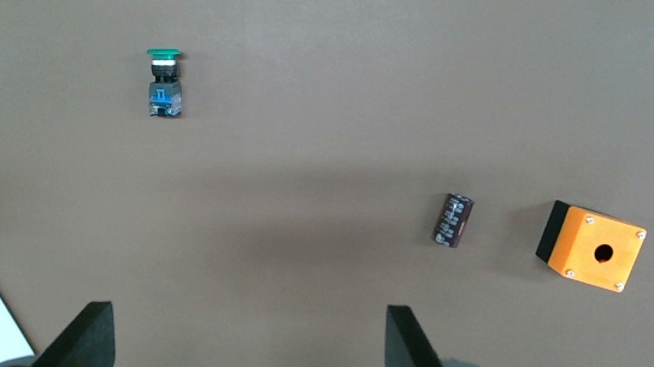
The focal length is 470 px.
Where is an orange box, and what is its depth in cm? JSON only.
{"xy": [588, 247], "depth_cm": 52.2}
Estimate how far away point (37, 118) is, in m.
0.591
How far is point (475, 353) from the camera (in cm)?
60.6
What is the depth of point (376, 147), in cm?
57.4
